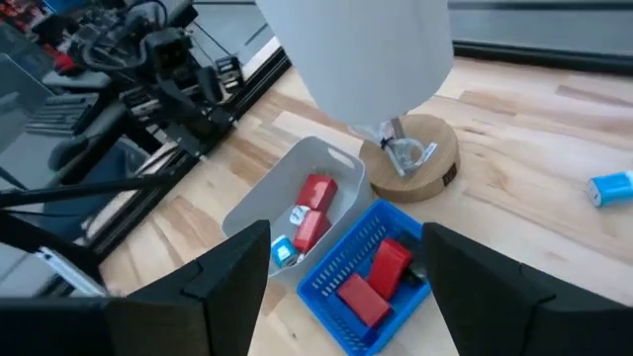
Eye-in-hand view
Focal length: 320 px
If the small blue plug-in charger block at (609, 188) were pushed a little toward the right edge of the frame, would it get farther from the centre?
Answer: yes
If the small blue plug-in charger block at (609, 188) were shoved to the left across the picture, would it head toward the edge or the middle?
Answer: the middle
